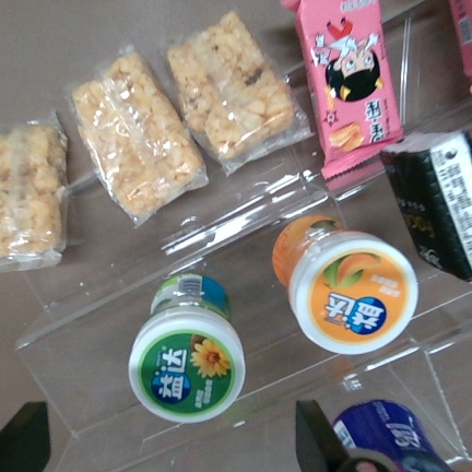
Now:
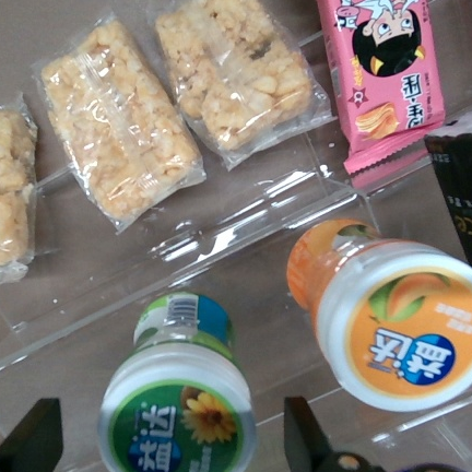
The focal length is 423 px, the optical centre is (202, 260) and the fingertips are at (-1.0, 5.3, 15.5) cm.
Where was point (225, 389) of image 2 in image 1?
[222, 337]
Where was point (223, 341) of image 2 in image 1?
[222, 309]
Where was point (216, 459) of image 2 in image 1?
[216, 389]
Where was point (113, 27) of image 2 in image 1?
[132, 58]
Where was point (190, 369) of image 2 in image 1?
[197, 323]
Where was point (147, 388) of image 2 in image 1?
[165, 336]
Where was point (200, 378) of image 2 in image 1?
[204, 329]
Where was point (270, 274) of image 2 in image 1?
[259, 260]
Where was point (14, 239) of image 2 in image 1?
[52, 232]
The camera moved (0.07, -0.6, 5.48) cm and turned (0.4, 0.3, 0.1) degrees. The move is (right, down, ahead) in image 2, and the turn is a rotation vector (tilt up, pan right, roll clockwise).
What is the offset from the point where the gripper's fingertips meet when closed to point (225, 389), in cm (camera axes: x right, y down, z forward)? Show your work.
Match in image 1: (222, 337)
Lens distortion: small
Corrected for the turn = (222, 337) rotated by (-0.4, -0.3, -0.1) degrees = (220, 340)
Disparity in y = 340 - 389 = -49 px
Pixels from centre = 340 - 260 = 80 px
Depth = (focal length * move down - pixels from centre * move ahead) / disparity = (423 * (-0.6) - 80 * 5.48) / (-49) = (-253.8 - 438.4) / (-49) = -692.2 / (-49) = 14.1 cm
Right of the camera = (x - centre x) * depth / focal length = (225 - 202) * 14.1 / 423 = 0.8 cm
Down from the camera = (y - centre y) * depth / focal length = (389 - 260) * 14.1 / 423 = 4.3 cm
Offset = (right, down, depth) - fingertips = (0.8, 4.3, 14.1) - (-1.0, 5.3, 15.5) = (1.8, -1.0, -1.4) cm
Would the fingertips close on that exact spot? maybe
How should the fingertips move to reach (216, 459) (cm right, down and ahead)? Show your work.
Match in image 1: (216, 389)
Lens distortion: small
Corrected for the turn = (216, 389) rotated by (-0.4, -0.3, -0.1) degrees = (214, 392)
Disparity in y = 392 - 459 = -67 px
Pixels from centre = 392 - 260 = 132 px
Depth = (focal length * move down - pixels from centre * move ahead) / disparity = (423 * (-0.6) - 132 * 5.48) / (-67) = (-253.8 - 723.36) / (-67) = -977.16 / (-67) = 14.6 cm
Right of the camera = (x - centre x) * depth / focal length = (216 - 202) * 14.6 / 423 = 0.5 cm
Down from the camera = (y - centre y) * depth / focal length = (459 - 260) * 14.6 / 423 = 6.9 cm
Offset = (right, down, depth) - fingertips = (0.5, 6.9, 14.6) - (-1.0, 5.3, 15.5) = (1.5, 1.6, -0.9) cm
Would the fingertips close on that exact spot? maybe
